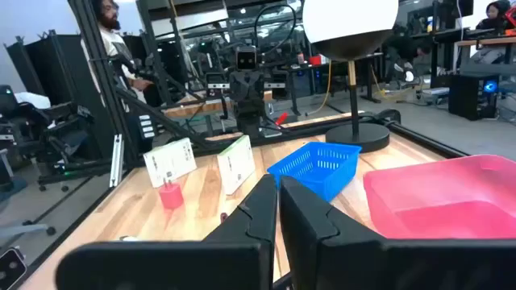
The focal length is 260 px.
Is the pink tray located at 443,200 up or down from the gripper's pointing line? down
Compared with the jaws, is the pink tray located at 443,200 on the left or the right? right
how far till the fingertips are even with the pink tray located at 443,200 around 0.229 m
